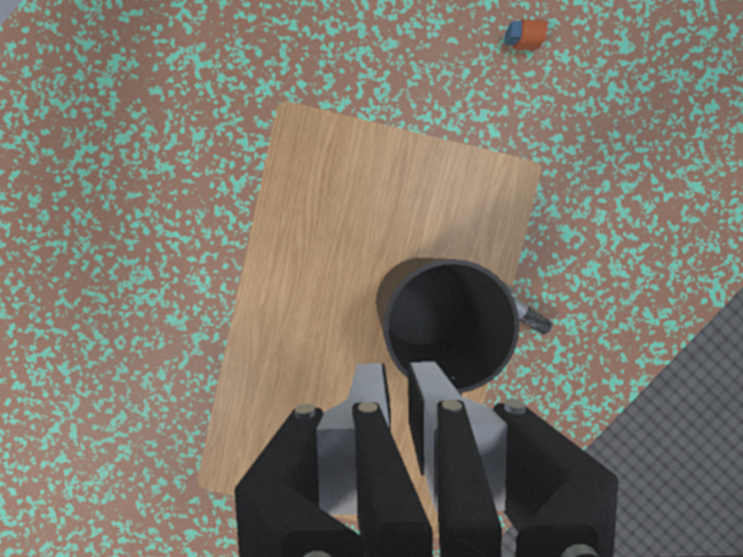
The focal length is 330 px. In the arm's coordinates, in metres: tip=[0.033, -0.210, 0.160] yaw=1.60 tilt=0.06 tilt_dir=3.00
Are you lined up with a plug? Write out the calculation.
Plug: pixel (526, 34)
Where the gripper would land: (373, 304)
Error right in the picture ≈ 0.138 m
Error up in the picture ≈ 0.237 m
Picture right, in the arm's axes = (cos(yaw), sin(yaw)) = (cos(1.60), sin(1.60)) = (-0.029, 1.000)
Picture up, in the arm's axes = (-sin(yaw), cos(yaw)) = (-1.000, -0.029)
Move = error right * picture right + error up * picture up = 0.138 * (-0.029, 1.000) + 0.237 * (-1.000, -0.029) = (-0.241, 0.131) m
New position = tip + move = (0.033, -0.210) + (-0.241, 0.131) = (-0.208, -0.079) m
Distance to move = sqrt((-0.241)^2 + 0.131^2) = 0.274 m
Lined up (within 0.02 m)? 0.274 >= 0.02, so no
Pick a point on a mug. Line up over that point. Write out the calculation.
Mug: pixel (449, 319)
Where the gripper would land: (373, 304)
Error right in the picture ≈ 0.072 m
Error up in the picture ≈ -0.015 m
Picture right, in the arm's axes = (cos(yaw), sin(yaw)) = (cos(1.60), sin(1.60)) = (-0.029, 1.000)
Picture up, in the arm's axes = (-sin(yaw), cos(yaw)) = (-1.000, -0.029)
Move = error right * picture right + error up * picture up = 0.072 * (-0.029, 1.000) + (-0.015) * (-1.000, -0.029) = (0.013, 0.072) m
New position = tip + move = (0.033, -0.210) + (0.013, 0.072) = (0.046, -0.138) m
Distance to move = sqrt(0.013^2 + 0.072^2) = 0.073 m
Lined up to begin with (within 0.02 m)? 0.073 >= 0.02, so no
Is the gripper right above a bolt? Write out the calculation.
Bolt: pixel (532, 316)
Where the gripper would land: (373, 304)
Error right in the picture ≈ 0.144 m
Error up in the picture ≈ -0.012 m
Picture right, in the arm's axes = (cos(yaw), sin(yaw)) = (cos(1.60), sin(1.60)) = (-0.029, 1.000)
Picture up, in the arm's axes = (-sin(yaw), cos(yaw)) = (-1.000, -0.029)
Move = error right * picture right + error up * picture up = 0.144 * (-0.029, 1.000) + (-0.012) * (-1.000, -0.029) = (0.008, 0.144) m
New position = tip + move = (0.033, -0.210) + (0.008, 0.144) = (0.041, -0.066) m
Distance to move = sqrt(0.008^2 + 0.144^2) = 0.144 m
Lined up (within 0.02 m)? 0.144 >= 0.02, so no
